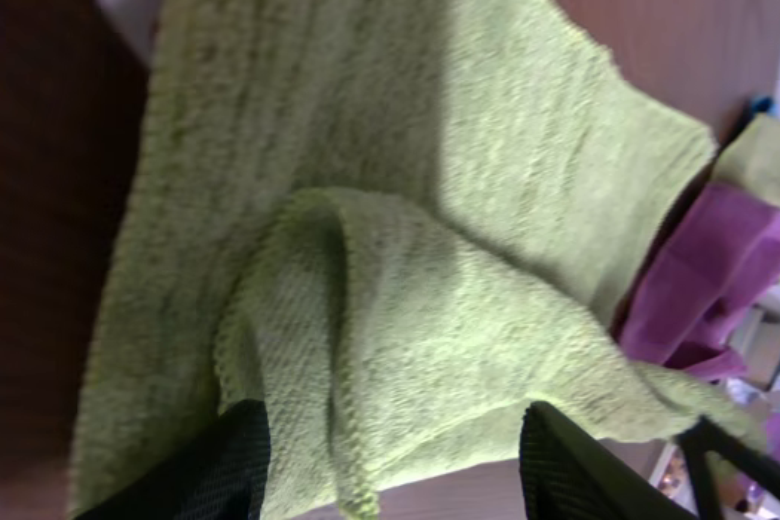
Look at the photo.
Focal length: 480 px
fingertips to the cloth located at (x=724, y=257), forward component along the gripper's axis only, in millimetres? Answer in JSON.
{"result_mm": 234}
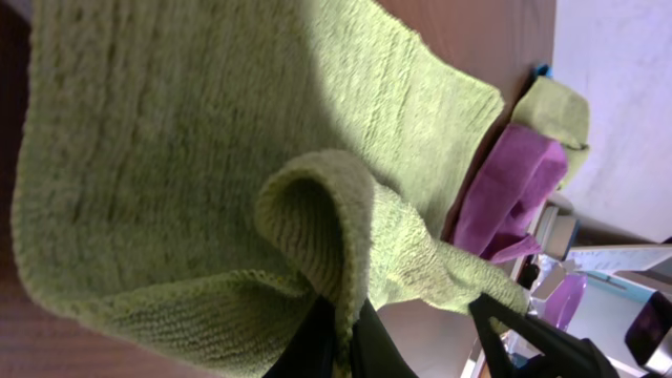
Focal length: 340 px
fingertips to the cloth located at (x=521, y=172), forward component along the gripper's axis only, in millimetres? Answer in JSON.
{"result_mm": 259}
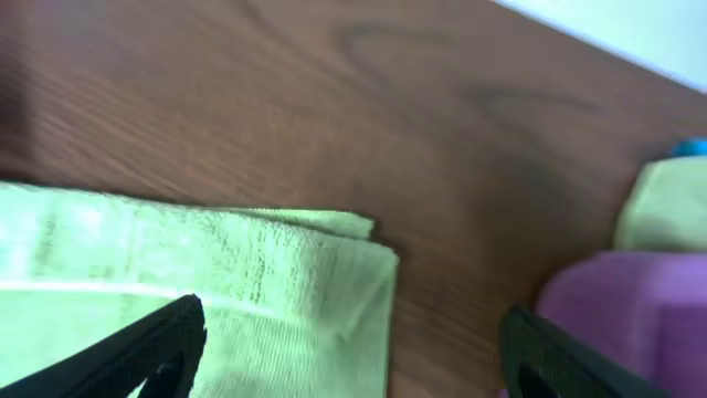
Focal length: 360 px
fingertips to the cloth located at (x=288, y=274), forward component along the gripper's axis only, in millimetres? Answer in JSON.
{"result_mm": 86}
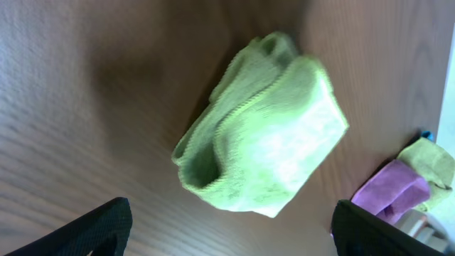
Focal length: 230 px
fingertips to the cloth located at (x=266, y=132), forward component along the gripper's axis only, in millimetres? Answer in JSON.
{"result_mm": 90}
